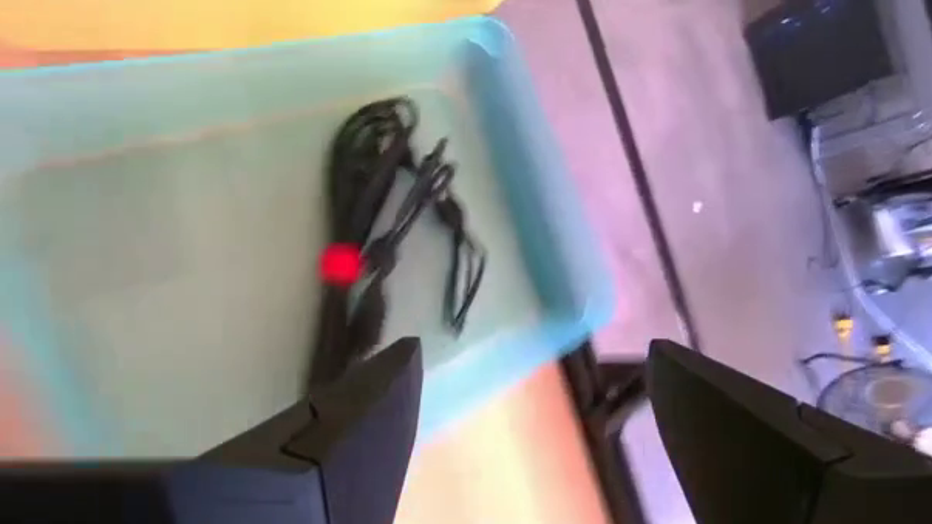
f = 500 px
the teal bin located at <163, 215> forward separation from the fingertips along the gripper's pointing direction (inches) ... 5.1
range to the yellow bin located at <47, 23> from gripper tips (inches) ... 9.5
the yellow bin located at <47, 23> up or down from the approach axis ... up
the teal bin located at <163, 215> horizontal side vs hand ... left
